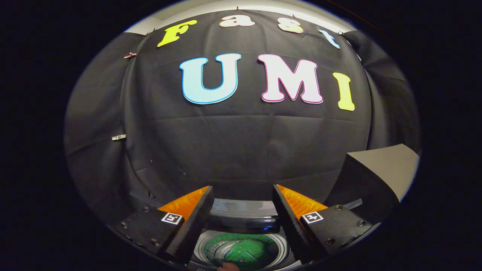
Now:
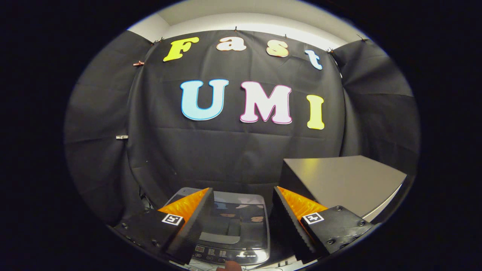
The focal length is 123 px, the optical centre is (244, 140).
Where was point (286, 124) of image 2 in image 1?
[317, 104]
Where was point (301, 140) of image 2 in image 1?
[334, 123]
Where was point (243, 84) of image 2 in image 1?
[260, 57]
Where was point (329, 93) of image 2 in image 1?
[353, 73]
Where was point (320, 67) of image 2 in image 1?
[338, 46]
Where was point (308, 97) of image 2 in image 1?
[334, 74]
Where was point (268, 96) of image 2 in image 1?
[293, 70]
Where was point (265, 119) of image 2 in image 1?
[293, 98]
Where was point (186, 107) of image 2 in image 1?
[188, 89]
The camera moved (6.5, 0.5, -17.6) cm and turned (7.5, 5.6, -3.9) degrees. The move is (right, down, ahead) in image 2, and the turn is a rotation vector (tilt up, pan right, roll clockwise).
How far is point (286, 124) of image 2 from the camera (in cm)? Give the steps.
Same point in image 1: (317, 104)
Lens distortion: too large to triangulate
Depth by eye: about 79.4 cm
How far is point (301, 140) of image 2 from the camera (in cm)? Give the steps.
Same point in image 1: (334, 123)
Lens distortion: too large to triangulate
Depth by eye: about 81.6 cm
